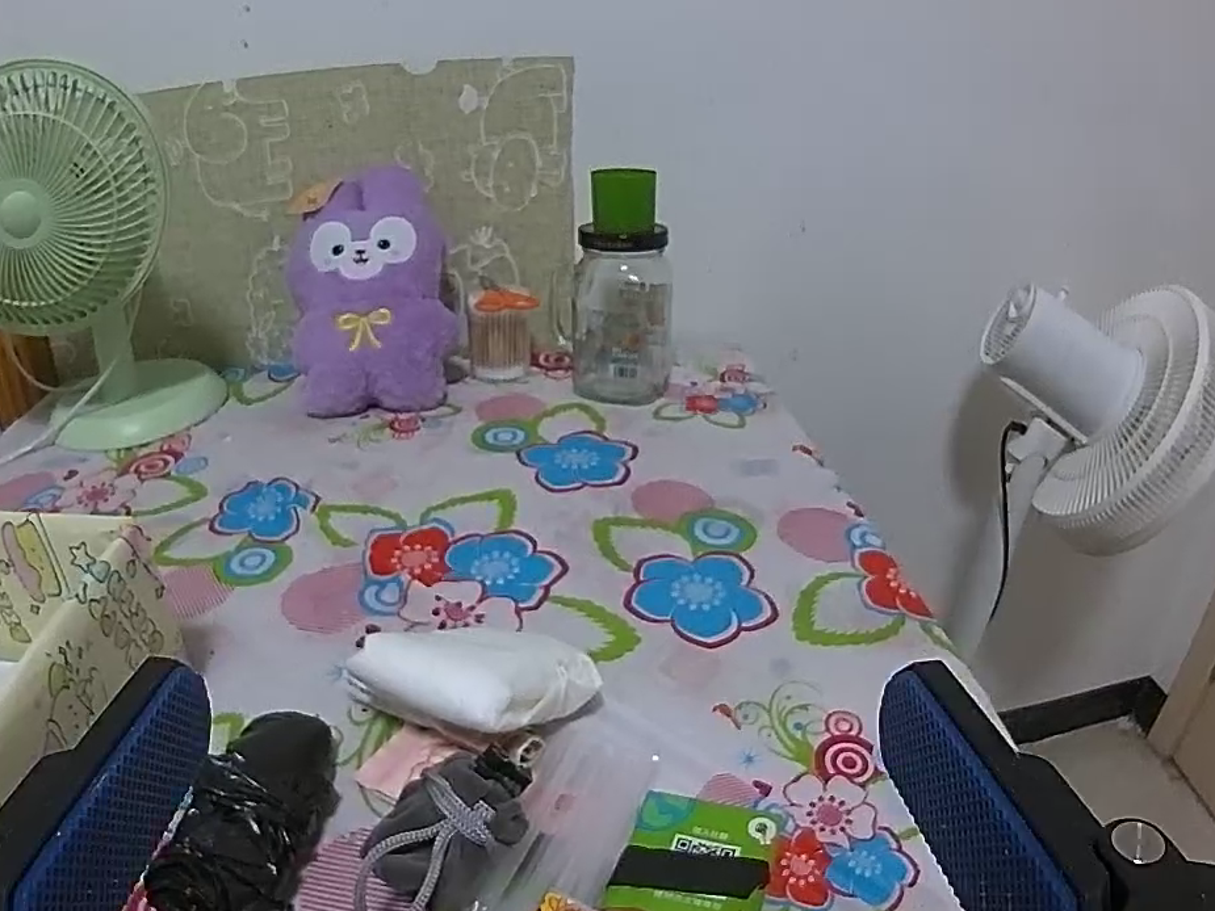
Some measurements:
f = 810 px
Operator: Does the purple plush toy stretch wider than 200 mm?
Robot: no
Operator: the white cloth at x=494, y=683 or the purple plush toy nearer to camera
Robot: white cloth
Operator: Along the viewing direction, how far away is the white fan at x=1136, y=398, in millimeters? Just the number.
Robot: 617
